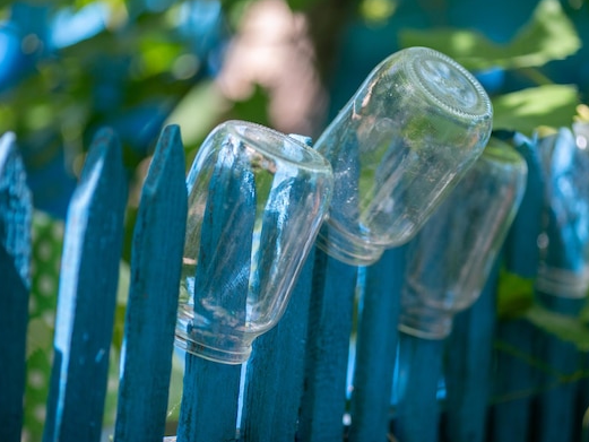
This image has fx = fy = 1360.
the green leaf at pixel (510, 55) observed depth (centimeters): 114.1
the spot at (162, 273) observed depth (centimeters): 85.3
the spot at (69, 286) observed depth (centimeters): 86.1
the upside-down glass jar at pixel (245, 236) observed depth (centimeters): 85.4
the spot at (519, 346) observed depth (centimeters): 124.6
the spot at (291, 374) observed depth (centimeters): 94.6
